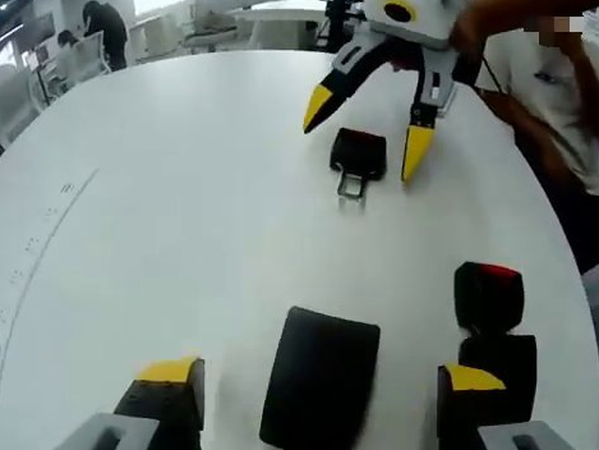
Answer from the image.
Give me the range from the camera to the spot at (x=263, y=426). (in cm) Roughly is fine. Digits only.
10
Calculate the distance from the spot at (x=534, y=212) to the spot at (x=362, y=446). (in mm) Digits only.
302
